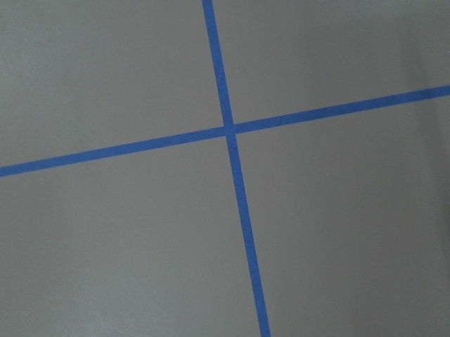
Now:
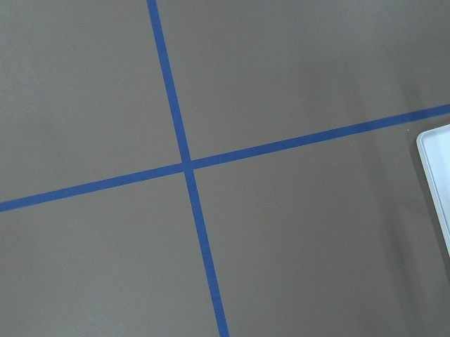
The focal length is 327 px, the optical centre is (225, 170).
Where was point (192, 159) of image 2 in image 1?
[235, 122]
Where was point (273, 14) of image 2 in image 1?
out of view
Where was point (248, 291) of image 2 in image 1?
[289, 265]
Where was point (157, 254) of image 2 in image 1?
[193, 222]
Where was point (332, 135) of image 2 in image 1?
[389, 102]
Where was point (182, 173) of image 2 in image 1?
[223, 138]
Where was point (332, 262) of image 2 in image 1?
[381, 239]
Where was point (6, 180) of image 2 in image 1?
[38, 138]
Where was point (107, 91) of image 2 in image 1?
[146, 46]
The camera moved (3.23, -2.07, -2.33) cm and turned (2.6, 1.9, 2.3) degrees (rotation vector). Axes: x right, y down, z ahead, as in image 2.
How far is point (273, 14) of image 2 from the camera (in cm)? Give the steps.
In image 1: out of view, so can't triangulate
Depth by eye: about 35.6 cm
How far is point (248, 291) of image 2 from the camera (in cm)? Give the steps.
In image 1: (289, 265)
Lens distortion: small
Without the rotation = (289, 265) rotated by (-2.6, -1.9, -2.3) degrees = (283, 278)
Shift in x = 283 - 248 = 35 px
Pixels from centre = 283 - 225 = 58 px
Depth = (focal length * move right - pixels from centre * move ahead) / shift = (327 * 3.23 - 58 * (-2.33)) / 35 = (1056.21 - (-135.14)) / 35 = 1191.35 / 35 = 34.0 cm
